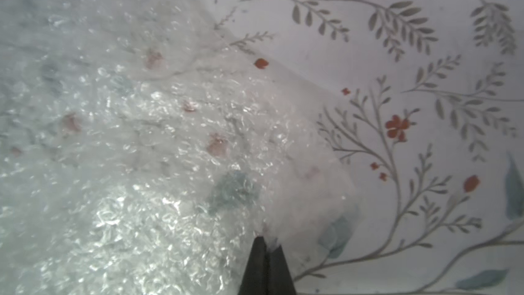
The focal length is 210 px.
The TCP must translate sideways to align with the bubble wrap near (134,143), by 7 cm to the left.
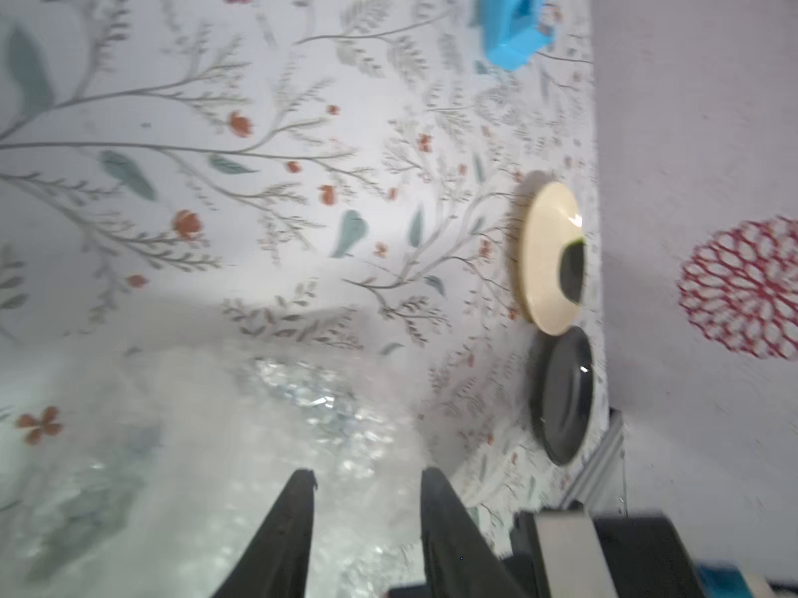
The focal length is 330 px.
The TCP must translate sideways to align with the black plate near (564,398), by 23 cm to the right.
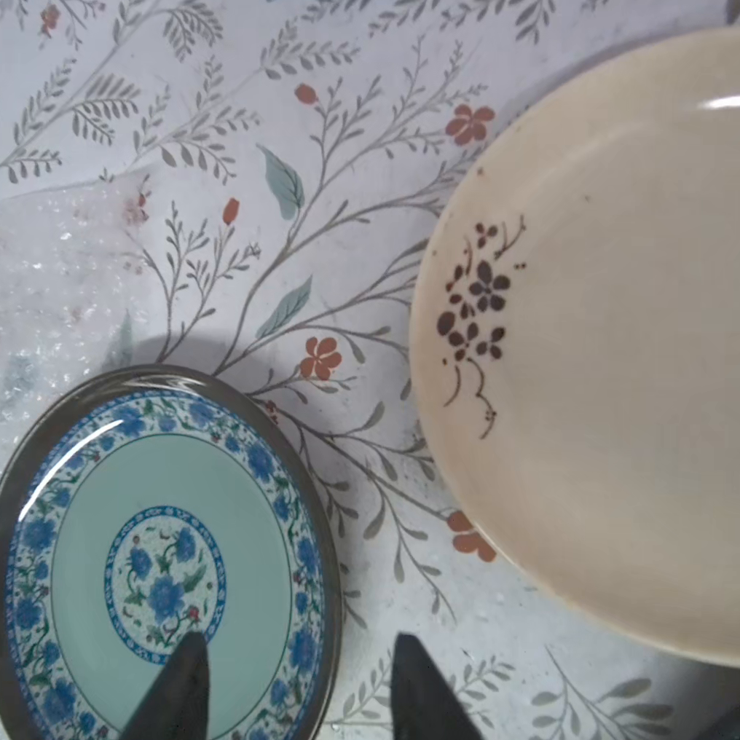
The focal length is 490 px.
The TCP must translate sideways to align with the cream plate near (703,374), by 11 cm to the right.
